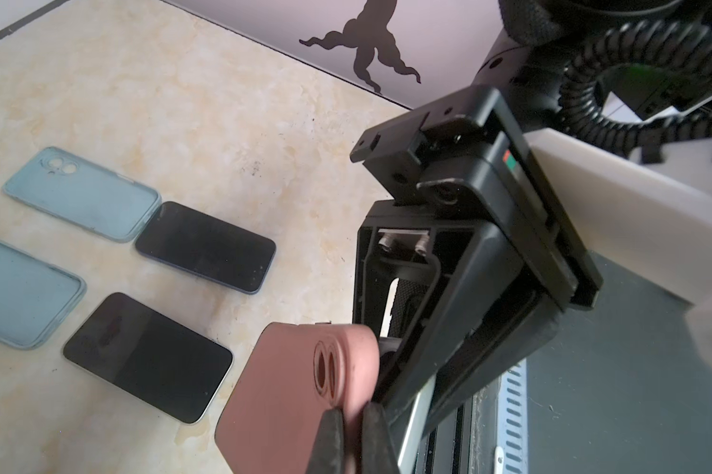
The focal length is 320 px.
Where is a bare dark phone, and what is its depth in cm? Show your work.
Position in the image: (188, 239)
Endpoints: (147, 224), (267, 270)
Size in pixels = √((267 − 147)² + (270 − 224)²) = 129 px
Actual size ≈ 14.9 cm
Distance = focal length × actual size / size in pixels = 320 × 14.9 / 129 = 37.0 cm
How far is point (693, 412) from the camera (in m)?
0.433
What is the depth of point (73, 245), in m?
0.351
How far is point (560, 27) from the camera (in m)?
0.118
